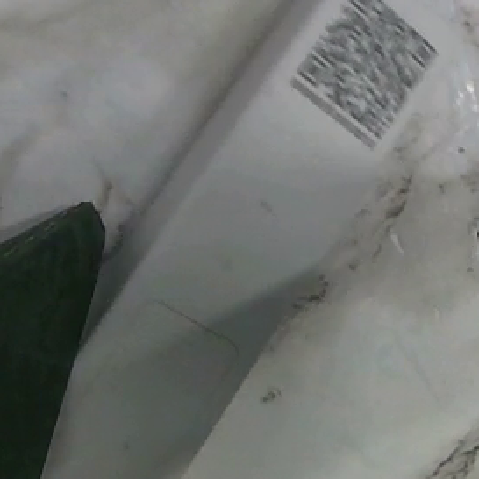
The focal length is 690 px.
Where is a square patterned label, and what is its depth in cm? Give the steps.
Position in the image: (365, 58)
Edge pixels: (331, 115), (398, 16)
Apparent span = √((398 - 331)² + (115 - 16)²) = 120 px
Real span ≈ 2.7 cm
Depth = focal length · real span / apparent span = 690 · 2.7 / 120 = 15.5 cm
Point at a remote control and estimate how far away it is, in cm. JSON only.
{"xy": [241, 311], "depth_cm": 14.9}
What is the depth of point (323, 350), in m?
0.181
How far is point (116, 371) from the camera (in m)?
0.139
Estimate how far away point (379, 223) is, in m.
0.183
